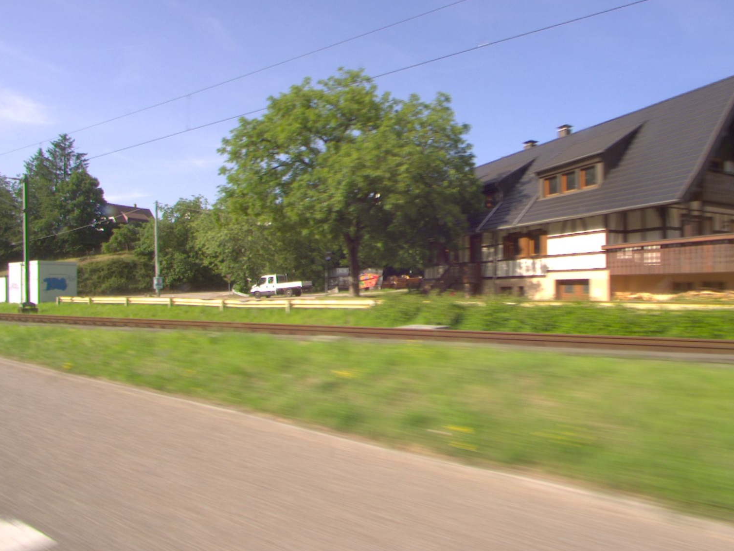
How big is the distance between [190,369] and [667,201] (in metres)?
17.1

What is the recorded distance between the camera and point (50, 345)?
9403 millimetres

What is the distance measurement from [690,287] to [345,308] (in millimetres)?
13465

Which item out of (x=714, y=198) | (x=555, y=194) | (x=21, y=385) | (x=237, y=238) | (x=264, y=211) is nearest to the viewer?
(x=21, y=385)

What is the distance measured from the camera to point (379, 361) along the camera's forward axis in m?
5.72

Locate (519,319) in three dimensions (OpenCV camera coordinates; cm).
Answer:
(411, 114, 1254)

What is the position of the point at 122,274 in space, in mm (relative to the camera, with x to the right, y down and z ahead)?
(-36578, -159, 75031)

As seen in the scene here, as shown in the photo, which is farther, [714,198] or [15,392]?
[714,198]

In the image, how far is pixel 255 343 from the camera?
7414 mm

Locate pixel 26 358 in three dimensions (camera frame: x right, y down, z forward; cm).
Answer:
(-613, 145, 911)

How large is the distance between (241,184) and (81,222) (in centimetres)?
7130

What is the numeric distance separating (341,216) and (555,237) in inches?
493

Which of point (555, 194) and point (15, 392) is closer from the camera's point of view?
point (15, 392)

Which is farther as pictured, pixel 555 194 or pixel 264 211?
pixel 264 211

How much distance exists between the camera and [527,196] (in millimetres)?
25680

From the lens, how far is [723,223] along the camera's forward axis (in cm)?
2032

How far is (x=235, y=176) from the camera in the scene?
2597cm

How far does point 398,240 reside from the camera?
26706 mm

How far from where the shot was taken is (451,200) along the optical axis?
77.3ft

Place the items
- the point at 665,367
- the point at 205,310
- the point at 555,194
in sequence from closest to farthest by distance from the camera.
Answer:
1. the point at 665,367
2. the point at 205,310
3. the point at 555,194

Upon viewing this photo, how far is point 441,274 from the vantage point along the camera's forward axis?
31177 mm

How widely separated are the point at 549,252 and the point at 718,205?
7073 mm

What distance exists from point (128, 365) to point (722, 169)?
2439 centimetres
